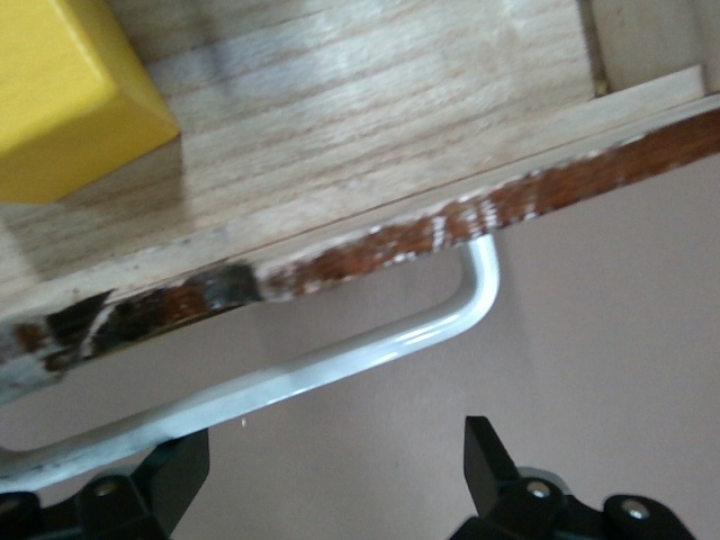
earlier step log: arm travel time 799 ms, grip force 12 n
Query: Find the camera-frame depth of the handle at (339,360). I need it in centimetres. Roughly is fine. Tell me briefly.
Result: I'd estimate 13 cm.
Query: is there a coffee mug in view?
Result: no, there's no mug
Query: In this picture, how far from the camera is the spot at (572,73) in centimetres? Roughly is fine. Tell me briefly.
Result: Estimated at 16 cm.
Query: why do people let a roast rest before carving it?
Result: resting lets the juices settle back into the meat so less runs out when it's cut.
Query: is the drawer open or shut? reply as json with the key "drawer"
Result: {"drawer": "open"}
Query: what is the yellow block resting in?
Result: the yellow block is resting in the open wooden drawer.
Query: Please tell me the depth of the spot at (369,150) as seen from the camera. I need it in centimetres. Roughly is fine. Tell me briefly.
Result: Depth: 16 cm.
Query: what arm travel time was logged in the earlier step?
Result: the logged arm travel time was 799 ms.
